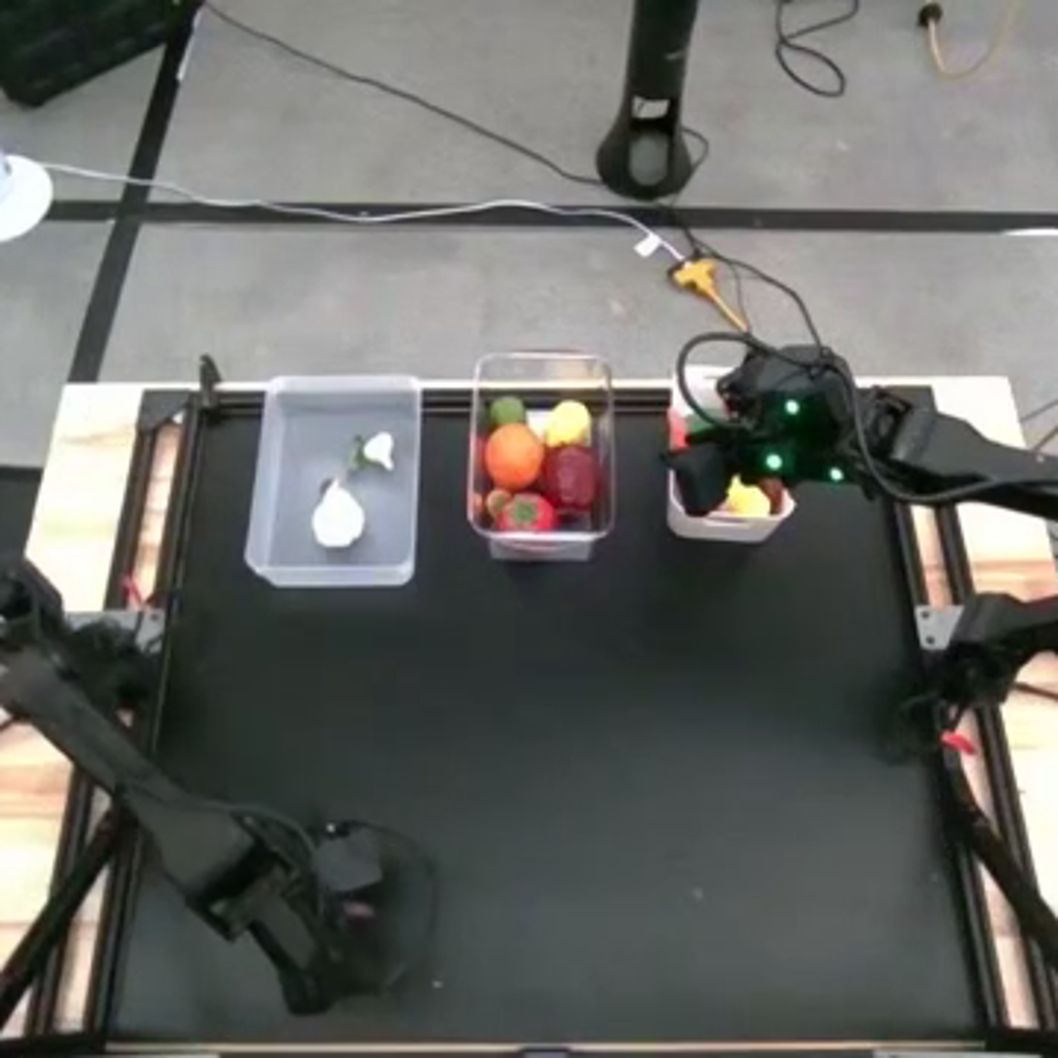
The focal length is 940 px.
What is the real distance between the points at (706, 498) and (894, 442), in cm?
16.6
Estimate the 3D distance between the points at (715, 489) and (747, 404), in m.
0.083
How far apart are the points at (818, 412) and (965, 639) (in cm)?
30.4
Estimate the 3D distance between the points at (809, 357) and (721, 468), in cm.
13.2
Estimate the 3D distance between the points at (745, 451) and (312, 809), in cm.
52.6
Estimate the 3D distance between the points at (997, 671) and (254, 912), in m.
0.709
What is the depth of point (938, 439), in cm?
75.4
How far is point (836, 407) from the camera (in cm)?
77.2
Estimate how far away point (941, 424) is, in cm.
76.1
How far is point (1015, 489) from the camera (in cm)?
72.0
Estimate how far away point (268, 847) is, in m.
0.751
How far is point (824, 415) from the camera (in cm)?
77.4
